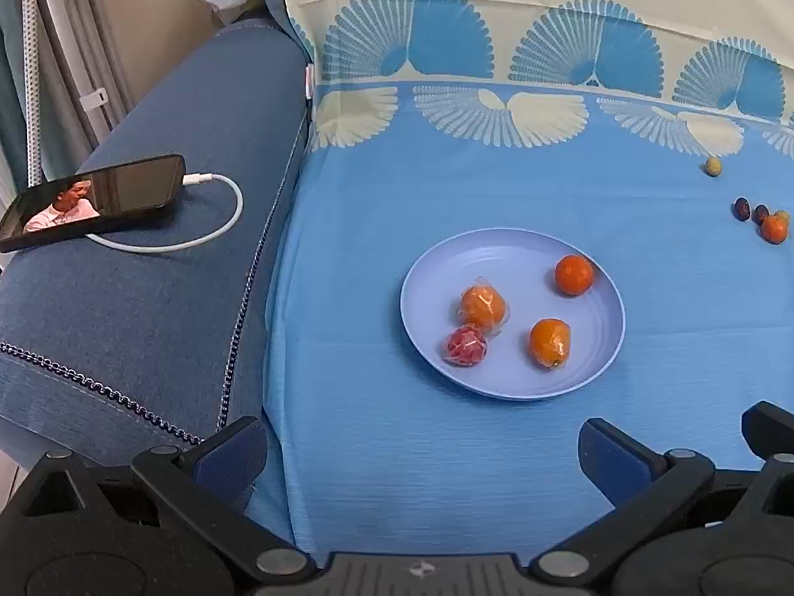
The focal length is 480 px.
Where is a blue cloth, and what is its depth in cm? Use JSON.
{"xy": [398, 461], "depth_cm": 34.9}
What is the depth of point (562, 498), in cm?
32.6
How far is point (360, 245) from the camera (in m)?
0.514
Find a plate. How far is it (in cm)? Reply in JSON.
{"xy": [516, 263], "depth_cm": 48.1}
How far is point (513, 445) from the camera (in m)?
0.357
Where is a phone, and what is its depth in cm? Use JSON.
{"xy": [122, 195], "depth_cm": 30.0}
